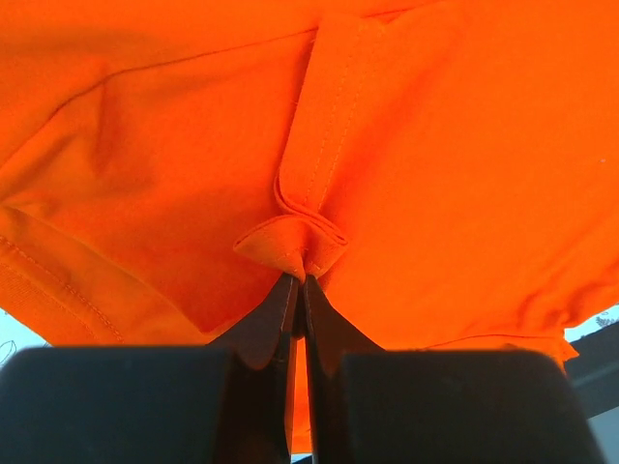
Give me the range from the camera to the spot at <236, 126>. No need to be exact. That's 15cm.
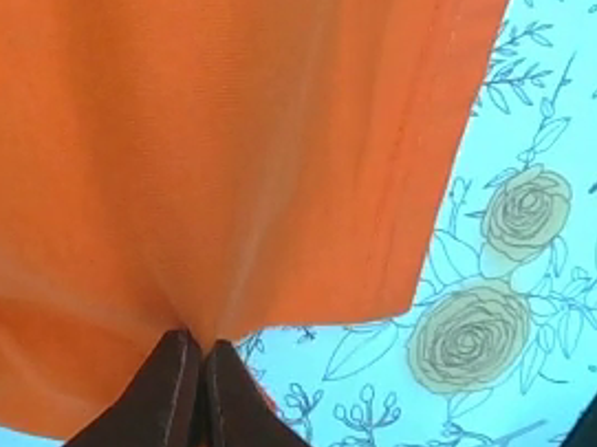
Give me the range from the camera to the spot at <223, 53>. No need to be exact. That's 15cm.
